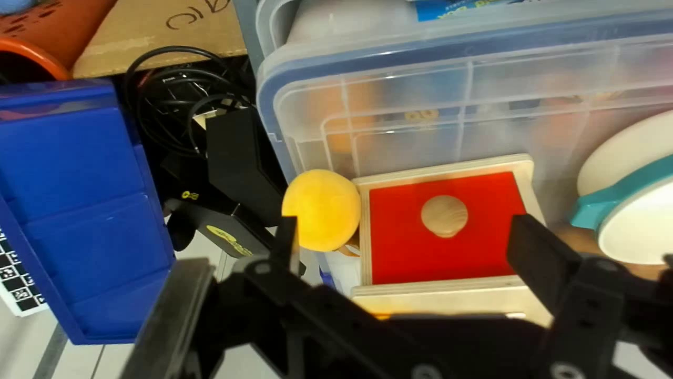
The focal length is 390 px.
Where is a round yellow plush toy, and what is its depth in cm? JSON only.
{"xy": [321, 199], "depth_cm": 29.0}
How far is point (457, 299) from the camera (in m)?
0.260
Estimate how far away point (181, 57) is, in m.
0.398
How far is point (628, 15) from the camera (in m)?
0.228
